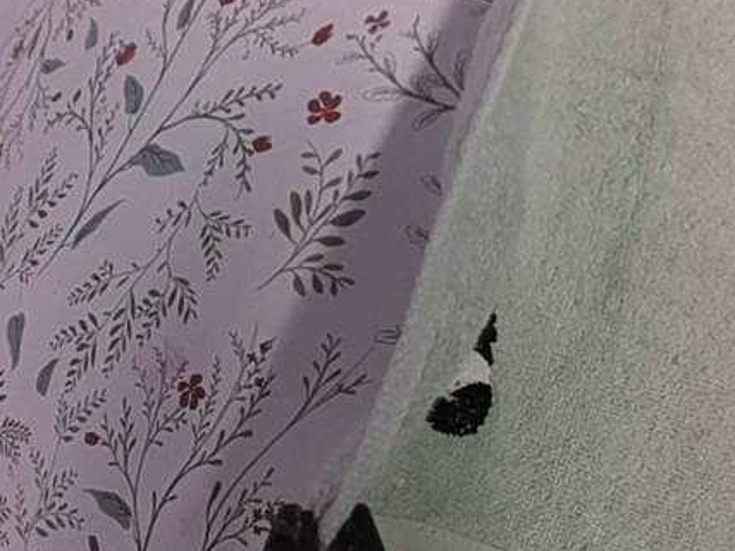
What is the true 3D distance from point (353, 345) to point (491, 527)? (Unit: m) Digits only.
0.078
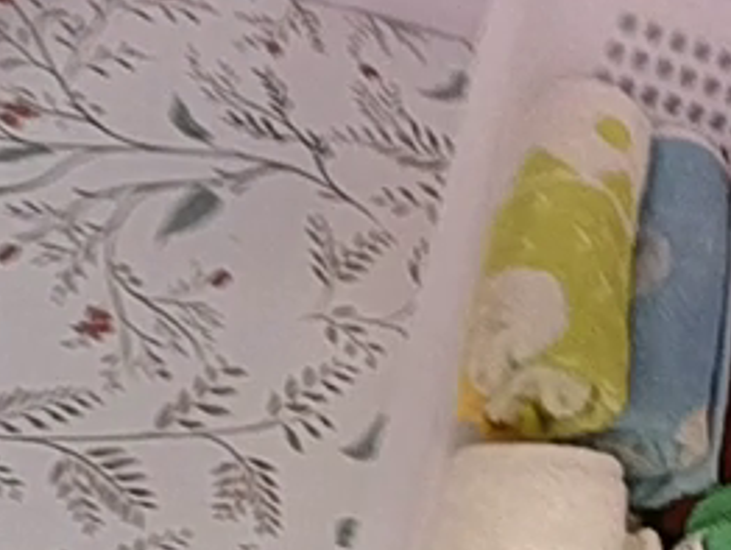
What is the true 3D distance from point (696, 305) to point (445, 434)? (Unit: m) Digits only.
0.122
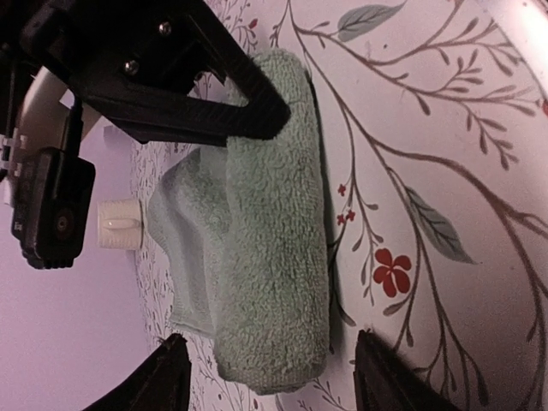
What is the true 3D distance from point (64, 296) to point (423, 222)? (Unit: m) Digits only.
0.682
